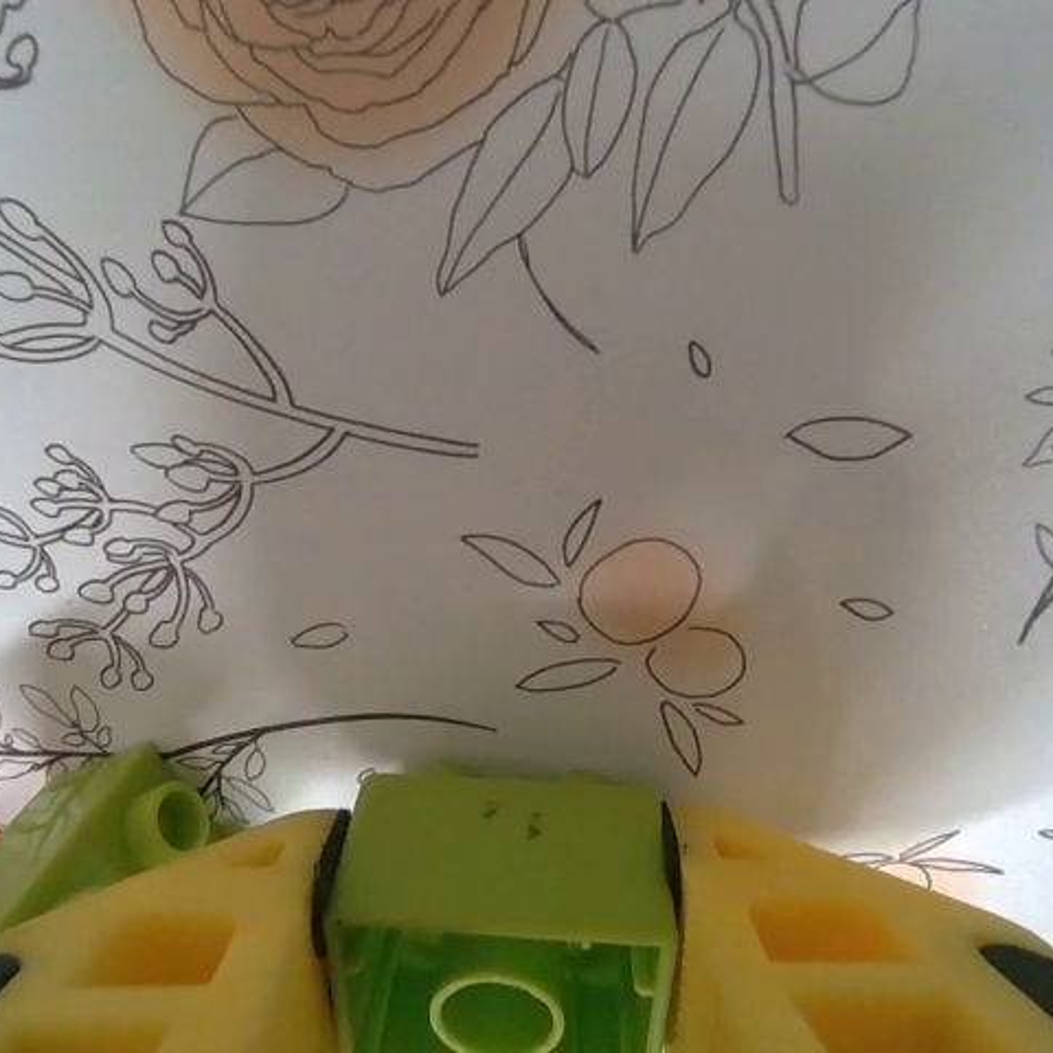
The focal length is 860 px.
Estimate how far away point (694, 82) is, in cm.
6.6
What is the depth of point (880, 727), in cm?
8.7
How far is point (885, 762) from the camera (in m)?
0.089
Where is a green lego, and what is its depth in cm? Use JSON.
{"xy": [501, 915], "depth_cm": 7.7}
